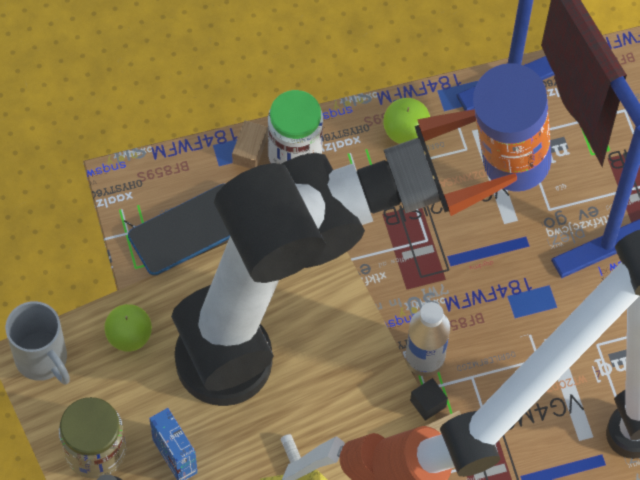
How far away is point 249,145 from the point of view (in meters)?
3.23

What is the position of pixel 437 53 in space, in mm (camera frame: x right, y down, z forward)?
(217, -345, 4274)

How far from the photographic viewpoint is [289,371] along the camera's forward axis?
3.12 m

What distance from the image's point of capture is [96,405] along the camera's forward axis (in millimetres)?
2995

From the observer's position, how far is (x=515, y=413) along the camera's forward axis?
2.58m

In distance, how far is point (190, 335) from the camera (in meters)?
3.02

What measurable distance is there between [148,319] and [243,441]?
0.683 feet

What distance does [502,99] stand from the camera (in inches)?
108.63

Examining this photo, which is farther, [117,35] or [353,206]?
[117,35]

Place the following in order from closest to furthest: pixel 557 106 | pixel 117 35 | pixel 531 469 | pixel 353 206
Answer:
pixel 353 206
pixel 531 469
pixel 557 106
pixel 117 35

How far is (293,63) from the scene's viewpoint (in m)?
4.26

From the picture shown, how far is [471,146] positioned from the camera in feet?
10.74

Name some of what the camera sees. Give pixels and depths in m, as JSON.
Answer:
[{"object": "box", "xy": [173, 445], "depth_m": 2.988}, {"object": "cube", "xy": [428, 399], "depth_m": 3.074}]

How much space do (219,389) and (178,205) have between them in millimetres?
302

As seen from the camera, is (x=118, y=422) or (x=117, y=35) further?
(x=117, y=35)

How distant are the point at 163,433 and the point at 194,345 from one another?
12.1 centimetres

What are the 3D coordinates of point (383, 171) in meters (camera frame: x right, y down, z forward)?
(0.079, -0.085, 2.885)

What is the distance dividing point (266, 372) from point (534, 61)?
2.033ft
